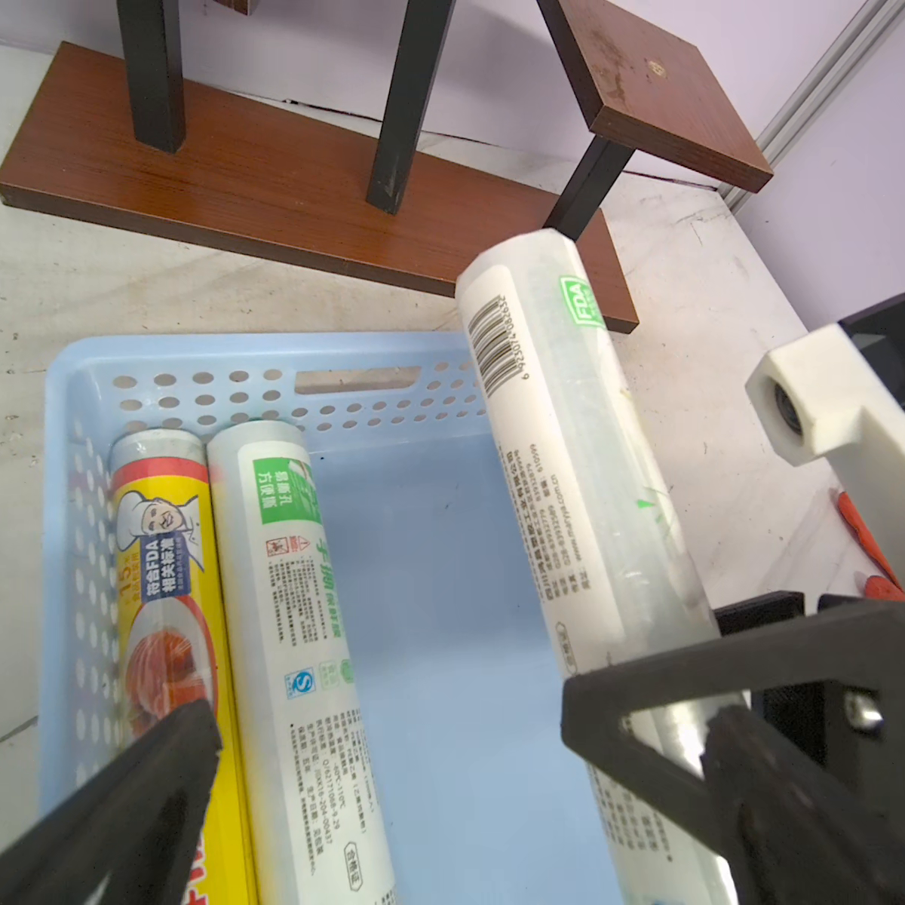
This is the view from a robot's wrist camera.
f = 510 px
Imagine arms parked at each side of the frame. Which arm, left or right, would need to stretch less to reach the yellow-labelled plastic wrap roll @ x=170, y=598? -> Left.
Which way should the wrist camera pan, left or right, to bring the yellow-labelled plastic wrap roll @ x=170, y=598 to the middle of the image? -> Left.
